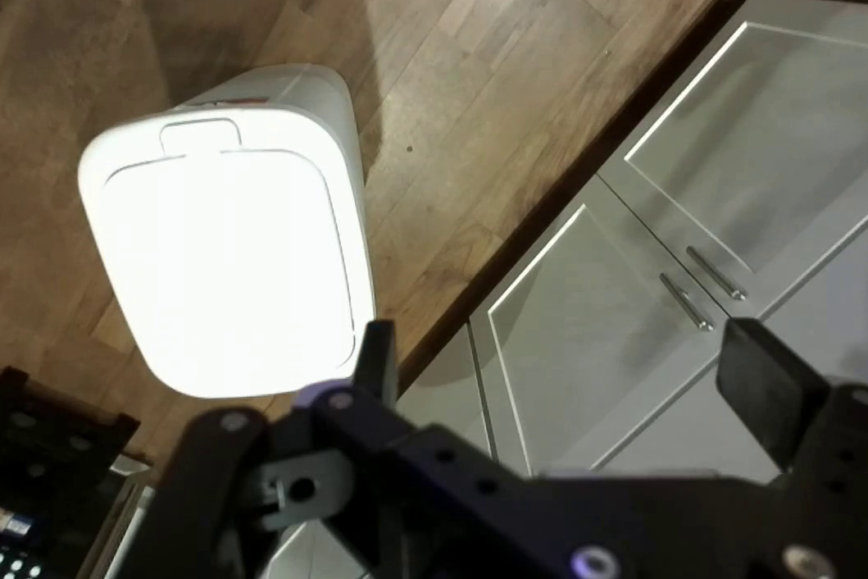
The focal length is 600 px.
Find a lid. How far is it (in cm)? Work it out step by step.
Pixel: (215, 227)
Endpoints: (116, 295), (341, 253)
Apparent size = √((341 - 116)² + (295 - 253)²) = 229 px
Physical size ≈ 28.7 cm
Distance = focal length × physical size / apparent size = 600 × 28.7 / 229 = 75.2 cm
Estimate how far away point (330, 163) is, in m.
0.705
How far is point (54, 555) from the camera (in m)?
1.276
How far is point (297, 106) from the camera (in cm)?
73.1
